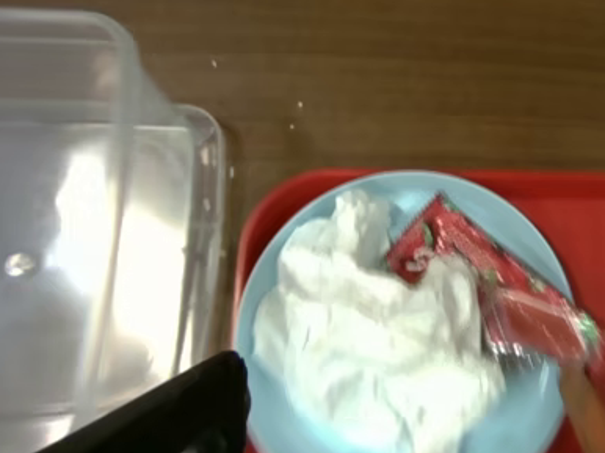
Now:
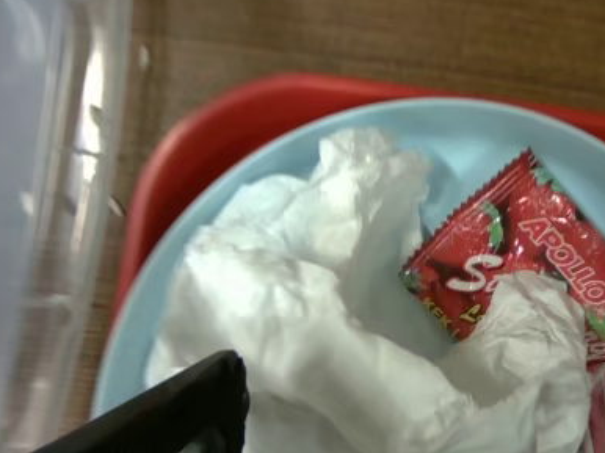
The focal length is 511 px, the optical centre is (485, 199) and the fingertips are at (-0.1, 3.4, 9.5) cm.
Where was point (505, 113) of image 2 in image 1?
[425, 176]
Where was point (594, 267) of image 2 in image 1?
[481, 248]
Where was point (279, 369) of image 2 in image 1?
[332, 297]
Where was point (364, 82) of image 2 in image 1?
[351, 169]
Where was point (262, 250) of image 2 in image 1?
[314, 248]
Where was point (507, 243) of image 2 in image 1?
[434, 243]
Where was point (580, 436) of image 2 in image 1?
[474, 320]
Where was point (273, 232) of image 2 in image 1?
[316, 245]
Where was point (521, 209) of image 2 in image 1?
[439, 224]
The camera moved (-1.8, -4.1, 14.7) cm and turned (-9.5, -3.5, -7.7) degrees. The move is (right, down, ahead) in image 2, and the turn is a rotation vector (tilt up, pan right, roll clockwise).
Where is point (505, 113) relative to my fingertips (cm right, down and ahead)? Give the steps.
Match in image 1: (425, 176)
Lens distortion: small
With the camera's turn undone = (425, 176) rotated by (9.5, 3.5, 7.7) degrees = (465, 84)
Shift in x = 465 − 505 = -40 px
Pixels from centre = 465 − 485 = -20 px
Depth = (focal length × move right − pixels from centre × move ahead) / shift = (511 × (-1.8) − (-20) × 14.7) / (-40) = (-919.8 − (-294)) / (-40) = -625.8 / (-40) = 15.6 cm
Right of the camera = (x − centre x) × depth / focal length = (505 − 485) × 15.6 / 511 = 0.6 cm
Down from the camera = (y − centre y) × depth / focal length = (113 − 199) × 15.6 / 511 = -2.6 cm
From the fingertips = (right, down, depth) − fingertips = (0.6, -2.6, 15.6) − (-0.1, 3.4, 9.5) = (0.7, -6.0, 6.1) cm
Between the fingers? no
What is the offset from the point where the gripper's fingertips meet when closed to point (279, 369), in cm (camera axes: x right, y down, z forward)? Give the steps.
Match in image 1: (332, 297)
Lens distortion: small
With the camera's turn undone = (332, 297) rotated by (9.5, 3.5, 7.7) degrees = (362, 192)
Shift in y = 192 − 369 = -177 px
Pixels from centre = 192 − 199 = -7 px
Depth = (focal length × move down − pixels from centre × move ahead) / shift = (511 × (-4.1) − (-7) × 14.7) / (-177) = (-2095.1 − (-102.9)) / (-177) = -1992.2 / (-177) = 11.3 cm
Right of the camera = (x − centre x) × depth / focal length = (279 − 485) × 11.3 / 511 = -4.6 cm
Down from the camera = (y − centre y) × depth / focal length = (369 − 199) × 11.3 / 511 = 3.8 cm
From the fingertips = (right, down, depth) − fingertips = (-4.6, 3.8, 11.3) − (-0.1, 3.4, 9.5) = (-4.5, 0.4, 1.8) cm
Between the fingers? maybe
